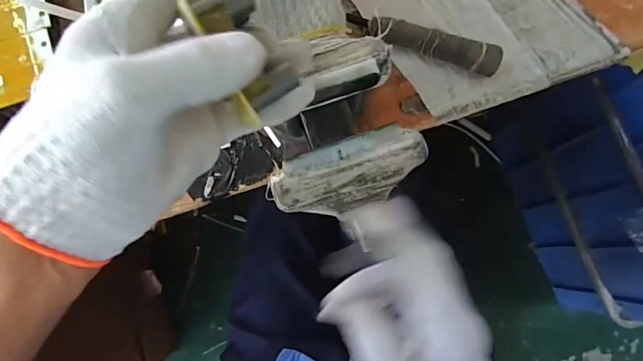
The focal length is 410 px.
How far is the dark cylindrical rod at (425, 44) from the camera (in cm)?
40.5
